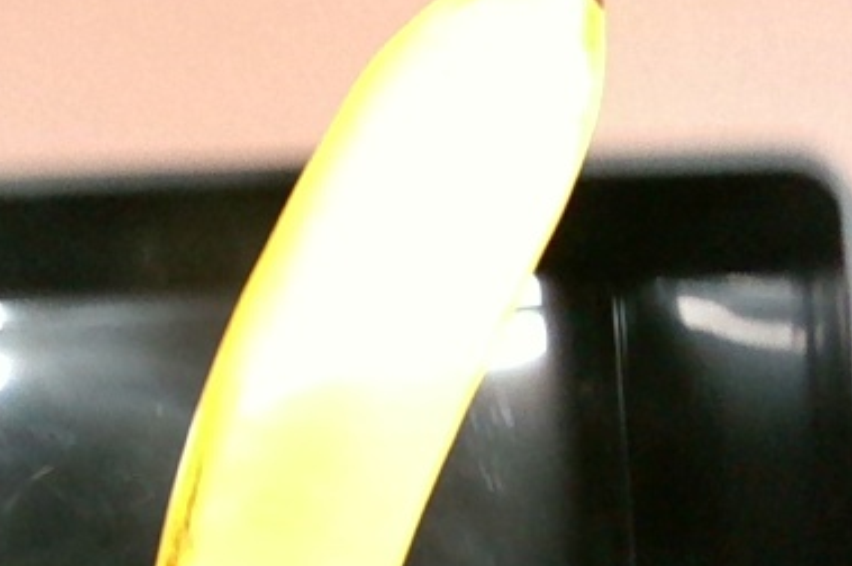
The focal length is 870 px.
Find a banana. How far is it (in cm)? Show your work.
Pixel: (426, 205)
Endpoints: (213, 369), (447, 447)
Apparent size = sqrt((447 - 213)**2 + (447 - 369)**2) = 247 px
Physical size ~ 3.4 cm
Distance from the camera = focal length * physical size / apparent size = 870 * 3.4 / 247 = 12.0 cm
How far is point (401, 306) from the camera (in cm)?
11.4
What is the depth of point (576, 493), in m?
0.26
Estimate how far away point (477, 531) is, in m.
0.26
